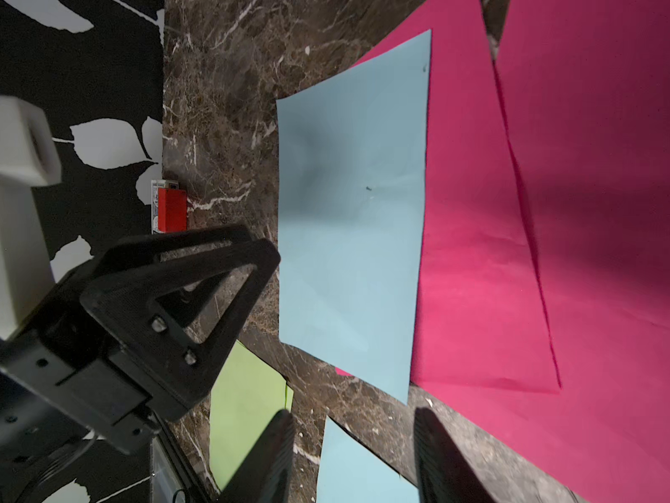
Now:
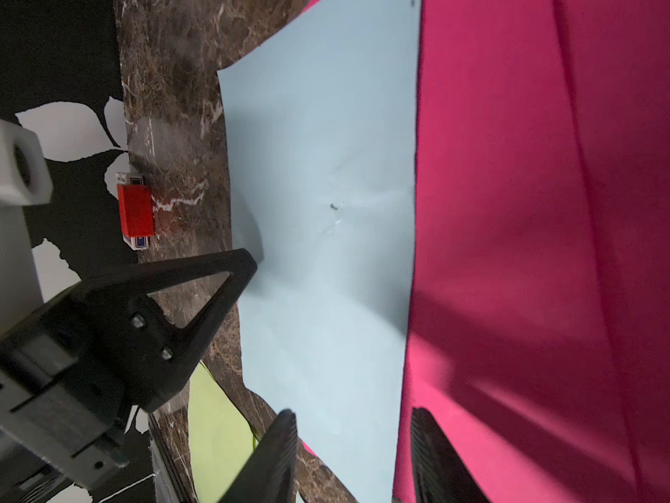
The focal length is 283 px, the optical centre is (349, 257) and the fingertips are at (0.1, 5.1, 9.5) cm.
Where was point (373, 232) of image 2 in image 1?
[395, 203]
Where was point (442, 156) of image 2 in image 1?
[441, 152]
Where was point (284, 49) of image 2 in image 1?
[335, 89]
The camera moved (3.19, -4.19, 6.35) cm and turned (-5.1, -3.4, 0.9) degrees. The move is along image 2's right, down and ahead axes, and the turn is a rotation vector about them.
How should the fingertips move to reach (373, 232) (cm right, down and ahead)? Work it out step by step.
In image 1: (395, 203)
Lens distortion: small
With the camera's turn undone = (395, 203) rotated by (5.1, 3.4, -0.9) degrees = (413, 175)
Shift in y = 175 - 232 = -57 px
Pixels from centre = 175 - 257 = -82 px
Depth = (focal length × move down - pixels from centre × move ahead) / shift = (283 × (-4.19) - (-82) × 6.35) / (-57) = (-1185.77 - (-520.7)) / (-57) = -665.07 / (-57) = 11.7 cm
Right of the camera = (x - centre x) × depth / focal length = (373 - 349) × 11.7 / 283 = 1.0 cm
Down from the camera = (y - centre y) × depth / focal length = (232 - 257) × 11.7 / 283 = -1.0 cm
From the fingertips = (right, down, depth) - fingertips = (1.0, -1.0, 11.7) - (0.1, 5.1, 9.5) = (0.9, -6.1, 2.2) cm
Would the fingertips close on that exact spot? no
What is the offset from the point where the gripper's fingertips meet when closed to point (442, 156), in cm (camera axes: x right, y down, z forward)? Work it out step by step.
In image 1: (441, 152)
Lens distortion: small, but non-square pixels can throw off triangulation
Depth by eye ≈ 9.3 cm
Right of the camera ≈ 3.1 cm
Down from the camera ≈ -3.1 cm
From the fingertips = (right, down, depth) - fingertips = (3.1, -3.1, 9.3) - (0.1, 5.1, 9.5) = (3.0, -8.2, -0.2) cm
Would the fingertips close on that exact spot? no
